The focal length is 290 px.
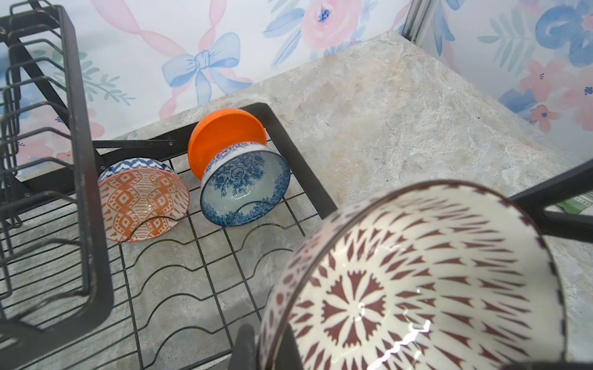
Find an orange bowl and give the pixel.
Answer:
[226, 137]

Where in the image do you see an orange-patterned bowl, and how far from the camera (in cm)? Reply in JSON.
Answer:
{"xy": [144, 204], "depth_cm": 37.6}

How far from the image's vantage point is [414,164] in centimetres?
49.0

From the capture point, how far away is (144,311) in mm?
333

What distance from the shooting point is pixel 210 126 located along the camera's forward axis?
363mm

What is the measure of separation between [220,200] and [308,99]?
0.900 ft

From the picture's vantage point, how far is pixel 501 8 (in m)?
0.57

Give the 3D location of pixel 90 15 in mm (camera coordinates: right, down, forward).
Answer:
(-271, -208, 345)

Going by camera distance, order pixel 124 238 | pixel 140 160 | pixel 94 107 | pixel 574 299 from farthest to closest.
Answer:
pixel 94 107
pixel 574 299
pixel 124 238
pixel 140 160

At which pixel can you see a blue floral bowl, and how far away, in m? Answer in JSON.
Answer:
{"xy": [244, 191], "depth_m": 0.402}

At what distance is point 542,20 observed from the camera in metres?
0.53

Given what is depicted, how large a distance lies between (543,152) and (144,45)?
2.144 feet

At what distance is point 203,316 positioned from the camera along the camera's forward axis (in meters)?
0.34

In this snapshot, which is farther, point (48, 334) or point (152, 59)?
point (152, 59)

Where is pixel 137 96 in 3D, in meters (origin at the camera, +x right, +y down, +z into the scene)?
(-0.267, -0.138, 0.455)

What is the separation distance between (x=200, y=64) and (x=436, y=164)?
421 mm

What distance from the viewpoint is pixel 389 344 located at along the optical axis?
0.14 m

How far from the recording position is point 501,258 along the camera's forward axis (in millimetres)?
123

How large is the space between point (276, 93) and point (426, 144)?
0.911 ft

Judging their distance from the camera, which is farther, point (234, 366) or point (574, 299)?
point (574, 299)
